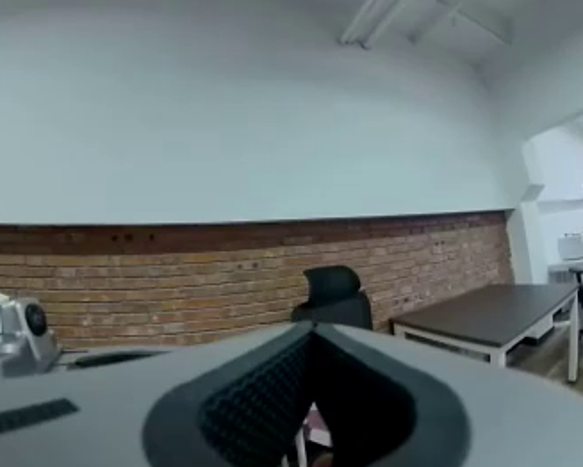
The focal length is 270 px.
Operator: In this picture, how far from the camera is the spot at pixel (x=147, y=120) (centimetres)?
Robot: about 121.6 centimetres
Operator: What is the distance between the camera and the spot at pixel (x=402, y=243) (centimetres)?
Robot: about 177.2 centimetres
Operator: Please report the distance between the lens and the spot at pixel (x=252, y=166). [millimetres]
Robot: about 1365 millimetres
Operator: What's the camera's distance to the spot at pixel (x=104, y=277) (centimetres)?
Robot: about 122.1 centimetres
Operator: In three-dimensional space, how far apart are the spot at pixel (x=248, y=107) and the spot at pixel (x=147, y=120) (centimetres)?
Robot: about 54.3 centimetres
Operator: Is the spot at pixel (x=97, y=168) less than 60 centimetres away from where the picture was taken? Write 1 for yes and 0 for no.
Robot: 0
